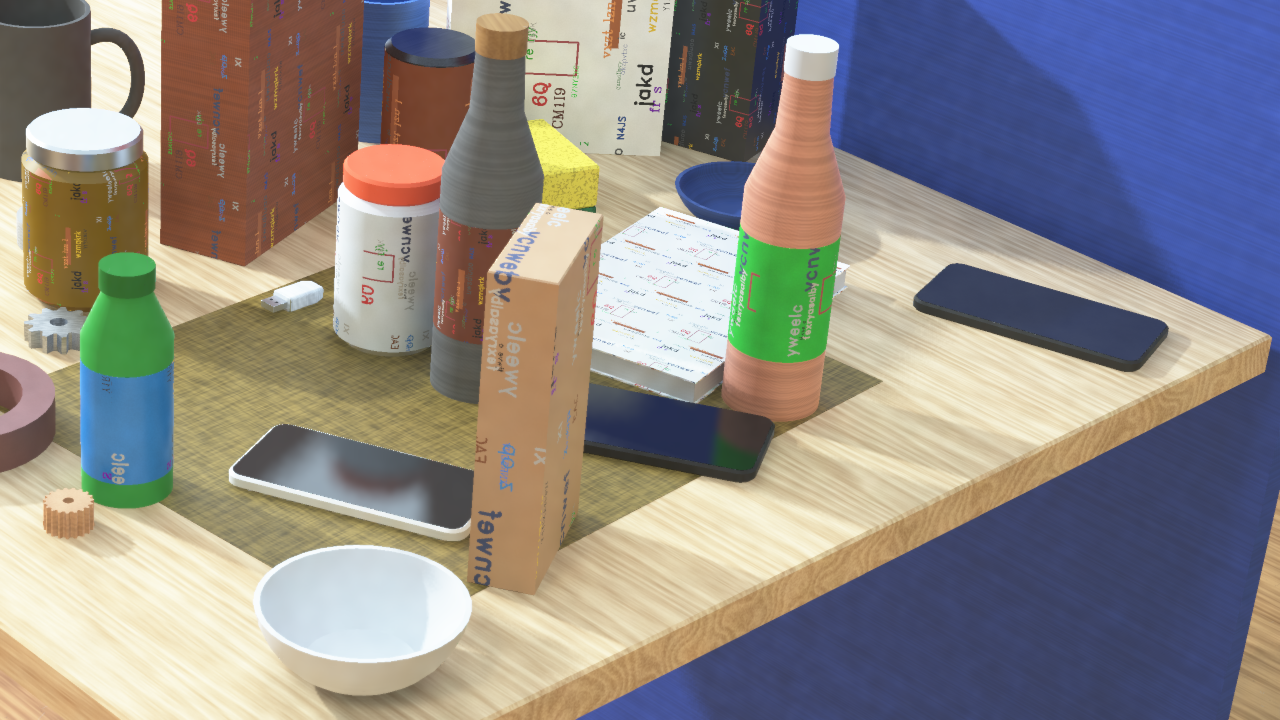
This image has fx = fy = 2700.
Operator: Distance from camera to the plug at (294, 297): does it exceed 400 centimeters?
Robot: no
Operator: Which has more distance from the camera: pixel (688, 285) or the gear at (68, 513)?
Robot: pixel (688, 285)
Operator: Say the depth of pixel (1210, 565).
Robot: around 191 centimeters
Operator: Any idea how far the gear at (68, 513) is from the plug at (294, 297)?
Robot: around 30 centimeters
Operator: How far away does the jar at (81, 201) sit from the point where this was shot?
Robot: around 164 centimeters
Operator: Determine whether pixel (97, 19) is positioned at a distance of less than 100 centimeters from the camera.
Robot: no
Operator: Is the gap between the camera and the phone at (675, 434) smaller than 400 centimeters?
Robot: yes
